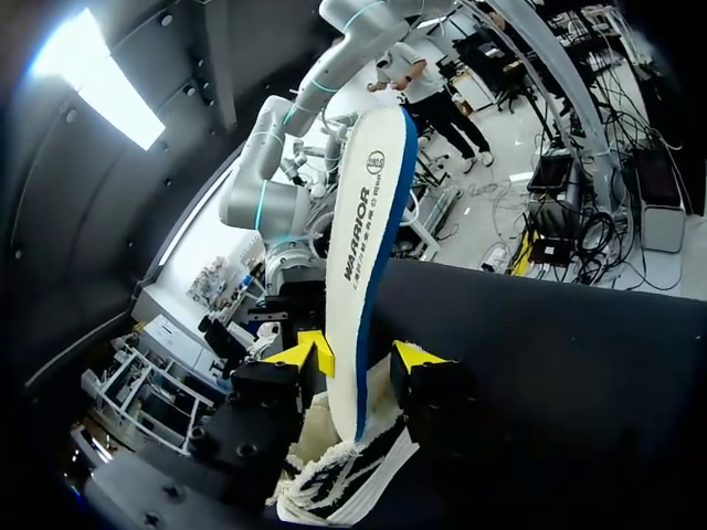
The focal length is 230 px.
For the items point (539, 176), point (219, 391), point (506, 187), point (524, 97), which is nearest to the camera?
point (539, 176)

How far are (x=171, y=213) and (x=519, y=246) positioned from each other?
203.60 inches

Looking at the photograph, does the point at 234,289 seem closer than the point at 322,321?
No

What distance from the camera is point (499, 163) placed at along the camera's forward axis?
170.5 cm

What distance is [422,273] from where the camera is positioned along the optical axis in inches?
13.28

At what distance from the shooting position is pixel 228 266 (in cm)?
410.2

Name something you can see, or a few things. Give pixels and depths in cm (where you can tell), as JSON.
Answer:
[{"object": "insole", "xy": [370, 221], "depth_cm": 9.2}, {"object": "shoe", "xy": [341, 480]}]

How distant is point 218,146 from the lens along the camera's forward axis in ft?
11.916

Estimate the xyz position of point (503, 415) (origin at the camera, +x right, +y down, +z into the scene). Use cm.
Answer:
(11.4, 12.1, 12.4)

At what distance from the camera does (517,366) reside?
0.472 ft

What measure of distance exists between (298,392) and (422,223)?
5.751 feet

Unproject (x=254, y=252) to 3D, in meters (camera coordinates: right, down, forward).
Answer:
(-1.967, -0.150, 4.251)

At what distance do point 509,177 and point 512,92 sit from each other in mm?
1993

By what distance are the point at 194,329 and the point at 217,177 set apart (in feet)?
9.736

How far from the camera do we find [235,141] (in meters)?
3.768

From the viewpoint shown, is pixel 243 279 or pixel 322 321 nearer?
pixel 322 321

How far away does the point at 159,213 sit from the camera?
3.236 metres

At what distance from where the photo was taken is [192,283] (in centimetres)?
382.1
